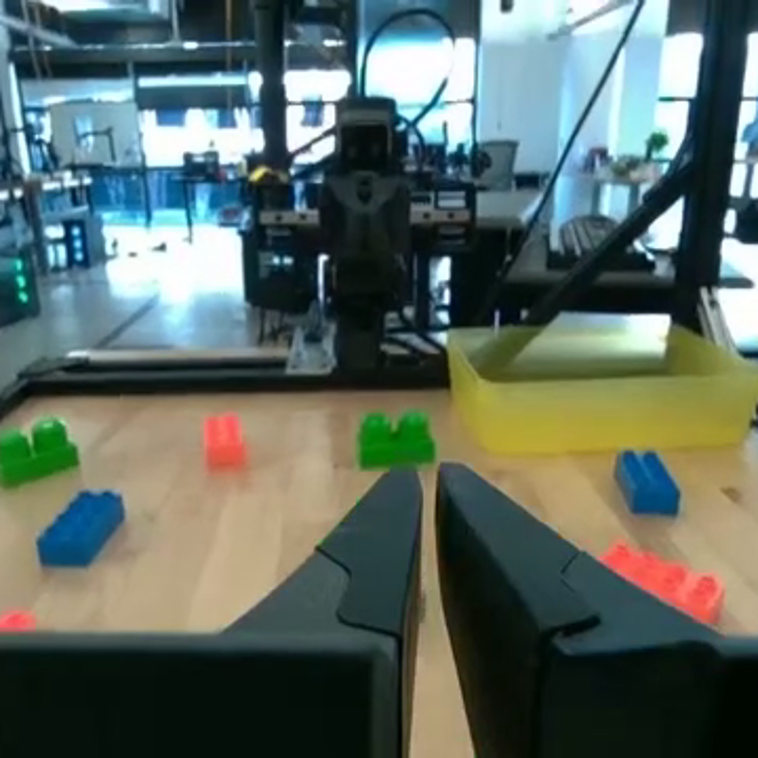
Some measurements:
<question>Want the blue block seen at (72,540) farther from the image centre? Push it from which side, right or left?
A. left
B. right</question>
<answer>B</answer>
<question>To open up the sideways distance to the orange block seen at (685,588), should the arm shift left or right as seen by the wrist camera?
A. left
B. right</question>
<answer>A</answer>
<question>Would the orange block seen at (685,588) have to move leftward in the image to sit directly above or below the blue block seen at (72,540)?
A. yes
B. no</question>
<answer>A</answer>
